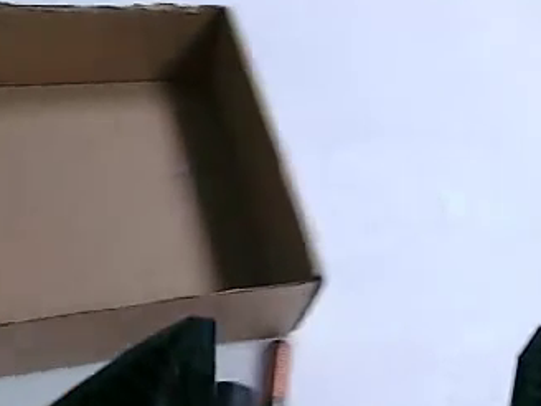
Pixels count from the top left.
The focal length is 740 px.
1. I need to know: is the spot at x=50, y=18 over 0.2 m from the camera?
yep
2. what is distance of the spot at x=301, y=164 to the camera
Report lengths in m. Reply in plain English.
The spot at x=301, y=164 sits about 0.404 m away.
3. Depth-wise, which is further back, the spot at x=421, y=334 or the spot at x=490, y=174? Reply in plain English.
Probably the spot at x=490, y=174.
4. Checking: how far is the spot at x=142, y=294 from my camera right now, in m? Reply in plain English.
0.341 m.
